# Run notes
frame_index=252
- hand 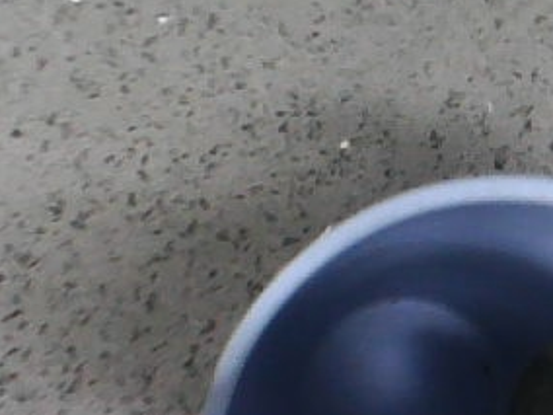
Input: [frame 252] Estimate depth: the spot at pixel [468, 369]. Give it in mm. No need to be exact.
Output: 223 mm or so.
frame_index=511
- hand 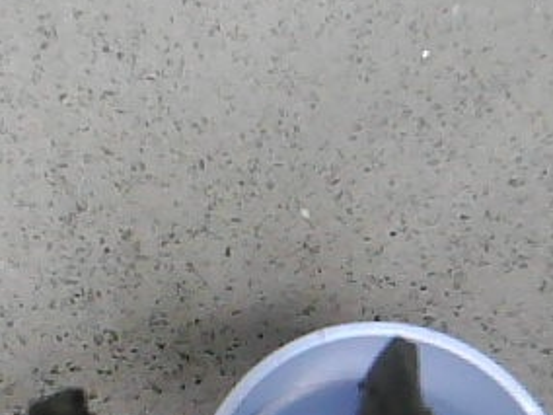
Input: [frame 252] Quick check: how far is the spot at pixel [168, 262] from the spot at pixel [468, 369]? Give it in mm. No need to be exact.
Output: I'd say 75 mm.
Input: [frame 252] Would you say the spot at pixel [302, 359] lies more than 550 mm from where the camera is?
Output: Nope
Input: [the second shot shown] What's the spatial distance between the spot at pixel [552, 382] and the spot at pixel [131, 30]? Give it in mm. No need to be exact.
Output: 184 mm or so.
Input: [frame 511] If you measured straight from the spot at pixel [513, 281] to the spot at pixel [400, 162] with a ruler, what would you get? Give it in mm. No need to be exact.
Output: roughly 54 mm
